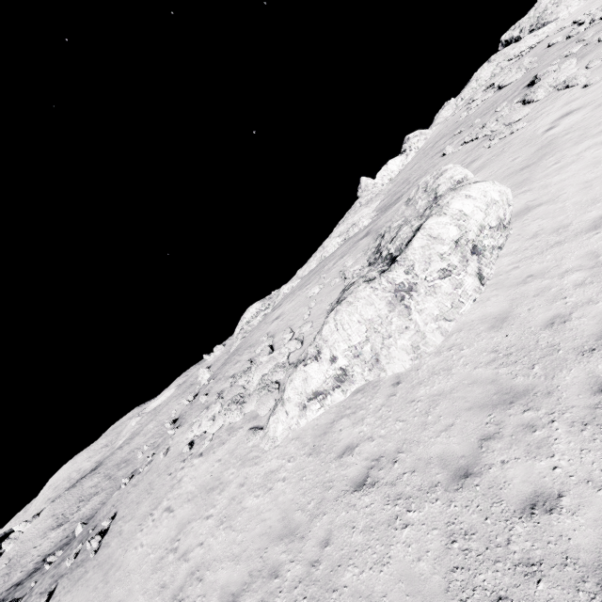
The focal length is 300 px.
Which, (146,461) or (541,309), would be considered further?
(146,461)

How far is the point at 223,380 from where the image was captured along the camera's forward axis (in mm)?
18797

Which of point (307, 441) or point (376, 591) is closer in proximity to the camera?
point (376, 591)

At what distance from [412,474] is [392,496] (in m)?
0.58

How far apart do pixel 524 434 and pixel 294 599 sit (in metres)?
5.20

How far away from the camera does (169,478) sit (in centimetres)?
1337

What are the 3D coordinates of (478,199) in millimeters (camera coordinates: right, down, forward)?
(5389, -3073, 9148)

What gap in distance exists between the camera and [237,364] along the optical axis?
19156mm

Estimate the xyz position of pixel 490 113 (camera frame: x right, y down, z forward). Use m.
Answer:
(14.35, -14.21, 22.80)

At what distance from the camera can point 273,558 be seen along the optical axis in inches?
263

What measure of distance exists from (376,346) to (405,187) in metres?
17.7

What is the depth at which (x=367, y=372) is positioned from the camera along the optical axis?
9.37 m

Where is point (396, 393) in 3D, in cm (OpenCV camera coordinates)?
(261, 253, 822)

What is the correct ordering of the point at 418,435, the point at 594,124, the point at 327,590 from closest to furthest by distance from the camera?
the point at 327,590 → the point at 418,435 → the point at 594,124

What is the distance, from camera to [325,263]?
22281mm

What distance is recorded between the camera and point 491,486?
5.00 m

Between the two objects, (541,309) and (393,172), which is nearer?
(541,309)

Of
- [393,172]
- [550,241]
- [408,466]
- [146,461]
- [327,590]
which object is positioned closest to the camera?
[327,590]

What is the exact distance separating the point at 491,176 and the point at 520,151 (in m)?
1.81

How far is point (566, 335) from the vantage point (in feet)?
20.8

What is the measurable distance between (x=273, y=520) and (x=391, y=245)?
31.1 ft

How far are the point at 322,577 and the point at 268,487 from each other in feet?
10.8

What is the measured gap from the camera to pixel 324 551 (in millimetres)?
5992
